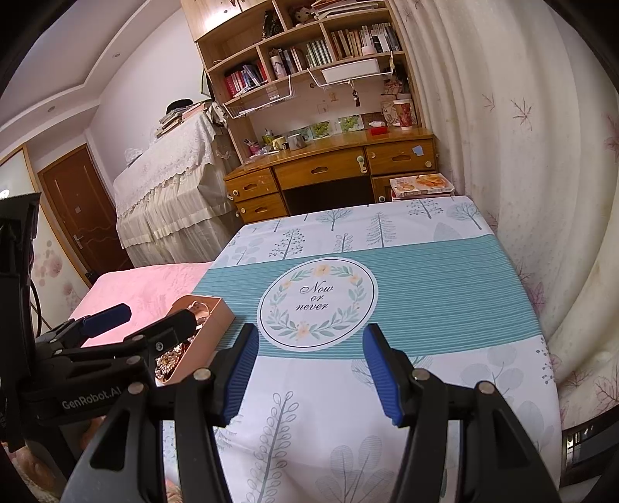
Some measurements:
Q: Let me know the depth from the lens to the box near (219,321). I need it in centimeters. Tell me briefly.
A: Roughly 37.0 cm from the viewpoint.
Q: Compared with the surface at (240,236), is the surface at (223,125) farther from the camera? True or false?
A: True
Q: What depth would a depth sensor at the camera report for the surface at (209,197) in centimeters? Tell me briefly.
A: About 133.8 cm.
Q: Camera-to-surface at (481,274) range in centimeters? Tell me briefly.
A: Maybe 30.1 cm.
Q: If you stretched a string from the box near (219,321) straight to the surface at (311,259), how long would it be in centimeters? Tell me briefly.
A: About 21.4 cm, straight-line.
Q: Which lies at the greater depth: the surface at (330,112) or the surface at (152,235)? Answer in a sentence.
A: That's the surface at (152,235).
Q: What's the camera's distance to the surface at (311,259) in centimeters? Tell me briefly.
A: Somewhere near 47.2 cm.
